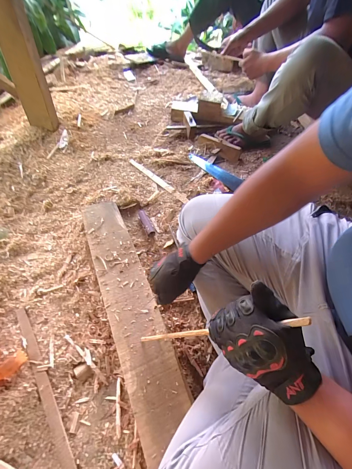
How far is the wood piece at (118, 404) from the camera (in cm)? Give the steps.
Edges: (118, 376), (118, 439)
Physical span ≈ 13.8 cm
Span in pixels = 439 - 376 = 63 px
Focal length ≈ 230 px
Distance from the camera = focal length * physical span / span in pixels = 230 * 13.8 / 63 = 50.4 cm
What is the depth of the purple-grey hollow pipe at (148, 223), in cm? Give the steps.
Edges: (139, 209), (153, 235)
Physical span ≈ 9.5 cm
Span in pixels = sqrt((153 - 139)^2 + (235 - 209)^2) = 30 px
Distance from the camera = focal length * physical span / span in pixels = 230 * 9.5 / 30 = 72.8 cm
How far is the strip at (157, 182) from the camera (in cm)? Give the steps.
Edges: (130, 159), (187, 201)
Physical span ≈ 27.3 cm
Span in pixels = sqrt((187 - 130)^2 + (201 - 159)^2) = 71 px
Distance from the camera = focal length * physical span / span in pixels = 230 * 27.3 / 71 = 88.4 cm
